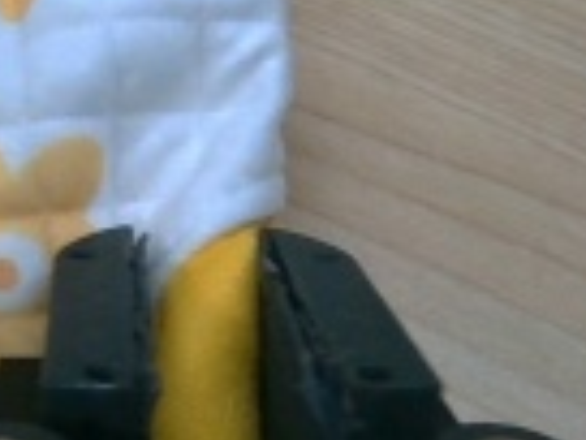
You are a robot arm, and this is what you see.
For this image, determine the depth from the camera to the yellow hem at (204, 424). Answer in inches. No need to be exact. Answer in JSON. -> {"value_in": 3}
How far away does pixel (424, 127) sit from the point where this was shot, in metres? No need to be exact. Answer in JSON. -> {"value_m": 0.14}
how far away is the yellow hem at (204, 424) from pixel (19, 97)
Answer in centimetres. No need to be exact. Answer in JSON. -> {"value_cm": 4}
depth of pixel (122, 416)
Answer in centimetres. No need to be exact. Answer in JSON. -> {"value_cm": 7}
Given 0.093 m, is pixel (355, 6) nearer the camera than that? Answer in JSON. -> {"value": false}
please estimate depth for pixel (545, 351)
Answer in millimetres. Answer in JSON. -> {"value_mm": 120}
